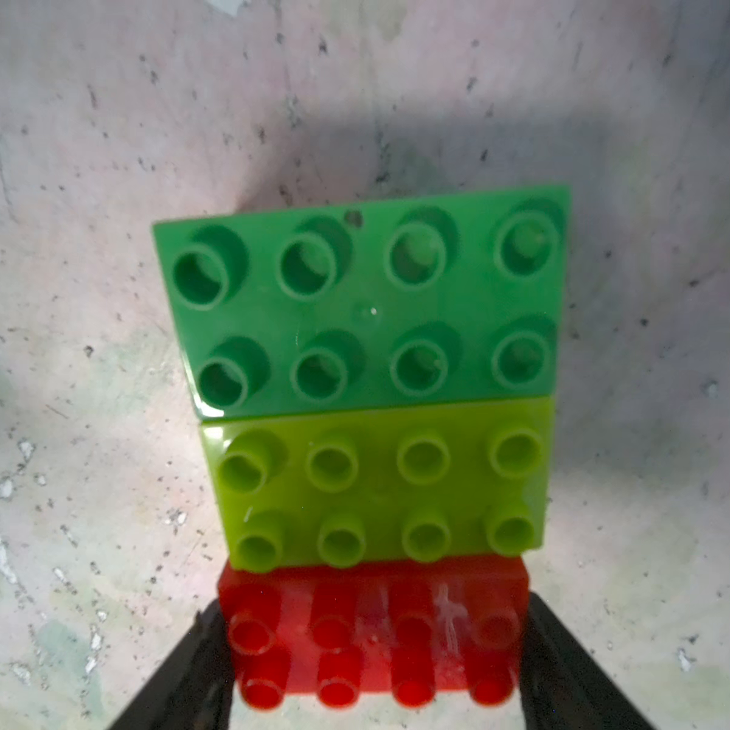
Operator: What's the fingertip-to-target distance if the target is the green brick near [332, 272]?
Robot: 0.074 m.
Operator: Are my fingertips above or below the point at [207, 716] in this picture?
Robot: Above.
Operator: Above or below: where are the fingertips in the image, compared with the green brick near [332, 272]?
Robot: Below.
